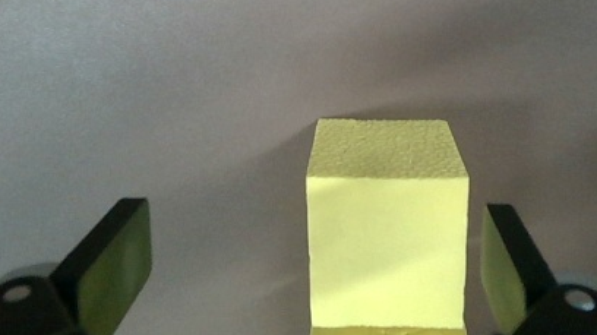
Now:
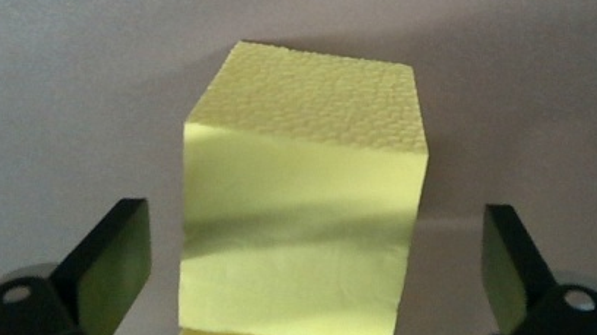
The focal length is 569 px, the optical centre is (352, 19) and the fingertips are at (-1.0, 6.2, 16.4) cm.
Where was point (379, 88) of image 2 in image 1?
[427, 139]
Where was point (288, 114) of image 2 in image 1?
[371, 164]
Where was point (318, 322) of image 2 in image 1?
[408, 310]
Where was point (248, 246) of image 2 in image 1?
[354, 259]
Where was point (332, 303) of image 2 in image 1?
[417, 295]
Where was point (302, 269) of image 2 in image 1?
[392, 272]
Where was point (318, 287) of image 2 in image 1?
[405, 284]
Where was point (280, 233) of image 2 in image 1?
[375, 247]
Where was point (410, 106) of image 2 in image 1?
[450, 148]
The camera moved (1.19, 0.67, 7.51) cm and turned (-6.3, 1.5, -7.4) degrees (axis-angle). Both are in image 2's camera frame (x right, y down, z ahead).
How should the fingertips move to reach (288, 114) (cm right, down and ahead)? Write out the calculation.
Same point in image 1: (371, 164)
Lens distortion: small
Without the rotation = (371, 164) rotated by (6.3, -1.5, 7.4) degrees = (341, 99)
Shift in x = 341 - 288 = 53 px
Pixels from centre = 341 - 352 = -11 px
Depth = (focal length * move right - pixels from centre * move ahead) / shift = (569 * 1.19 - (-11) * 7.51) / 53 = (677.11 - (-82.61)) / 53 = 759.72 / 53 = 14.3 cm
Right of the camera = (x - centre x) * depth / focal length = (288 - 352) * 14.3 / 569 = -1.6 cm
Down from the camera = (y - centre y) * depth / focal length = (114 - 19) * 14.3 / 569 = 2.4 cm
From the fingertips = (right, down, depth) - fingertips = (-1.6, 2.4, 14.3) - (-1.0, 6.2, 16.4) = (-0.6, -3.8, -2.1) cm
Is that point where the fingertips would close? no
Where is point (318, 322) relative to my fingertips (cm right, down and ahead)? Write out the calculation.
Same point in image 1: (408, 310)
Lens distortion: small
Without the rotation = (408, 310) rotated by (6.3, -1.5, 7.4) degrees = (359, 238)
Shift in y = 238 - 322 = -84 px
Pixels from centre = 238 - 19 = 219 px
Depth = (focal length * move down - pixels from centre * move ahead) / shift = (569 * 0.67 - 219 * 7.51) / (-84) = (381.23 - 1644.69) / (-84) = -1263.46 / (-84) = 15.0 cm
Right of the camera = (x - centre x) * depth / focal length = (318 - 352) * 15.0 / 569 = -0.9 cm
Down from the camera = (y - centre y) * depth / focal length = (322 - 19) * 15.0 / 569 = 8.0 cm
From the fingertips = (right, down, depth) - fingertips = (-0.9, 8.0, 15.0) - (-1.0, 6.2, 16.4) = (0.1, 1.8, -1.4) cm
Is that point where the fingertips would close? maybe
